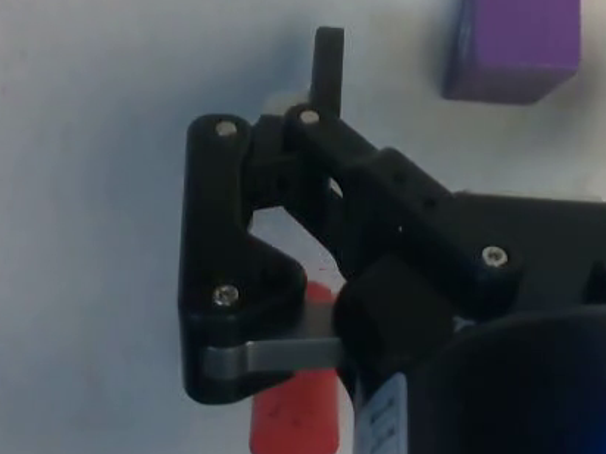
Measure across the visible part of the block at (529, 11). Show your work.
Real size ≈ 3.1 cm
Endpoints: (462, 5), (579, 16)
Apparent size = √((579 − 462)² + (16 − 5)²) = 118 px
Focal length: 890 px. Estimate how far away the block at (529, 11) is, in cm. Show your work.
Distance = focal length × real size ÷ apparent size = 890 × 3.1 ÷ 118 = 23.4 cm
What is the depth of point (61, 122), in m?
0.274
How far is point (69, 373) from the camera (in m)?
0.344
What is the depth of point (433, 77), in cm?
27.1
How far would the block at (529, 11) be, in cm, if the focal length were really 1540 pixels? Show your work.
Distance = focal length × real size ÷ apparent size = 1540 × 3.1 ÷ 118 = 40.5 cm
